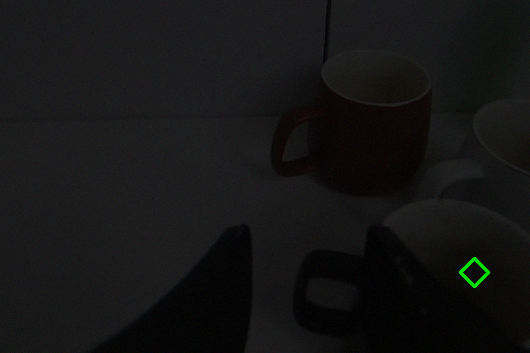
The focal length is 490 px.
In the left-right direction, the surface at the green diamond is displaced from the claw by 88 mm right.
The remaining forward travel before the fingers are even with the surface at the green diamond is 111 mm.
